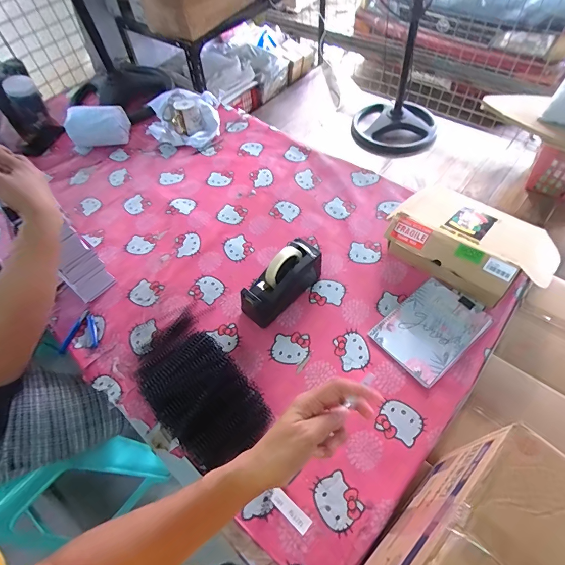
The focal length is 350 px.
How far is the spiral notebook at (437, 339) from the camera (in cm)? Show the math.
Endpoints: (463, 296), (398, 364)
Real size ~ 20.1 cm
Size in the image = sqrt((463 - 398)**2 + (364 - 296)**2) = 94 px
Depth = focal length * real size / size in the image = 350 * 20.1 / 94 = 74.8 cm
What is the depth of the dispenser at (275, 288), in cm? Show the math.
Endpoints: (247, 317), (316, 248)
Real size ~ 21.8 cm
Size in the image = sqrt((316 - 247)**2 + (317 - 248)**2) = 98 px
Depth = focal length * real size / size in the image = 350 * 21.8 / 98 = 77.9 cm
